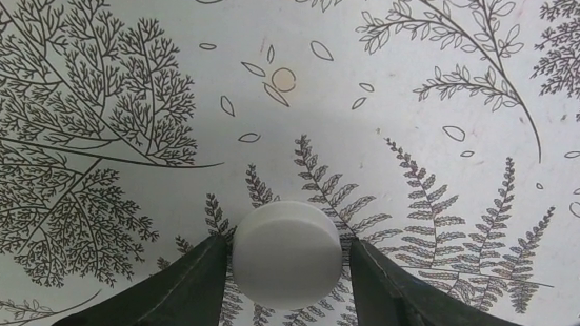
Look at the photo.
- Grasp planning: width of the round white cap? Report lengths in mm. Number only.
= 37
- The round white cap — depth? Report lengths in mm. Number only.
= 139
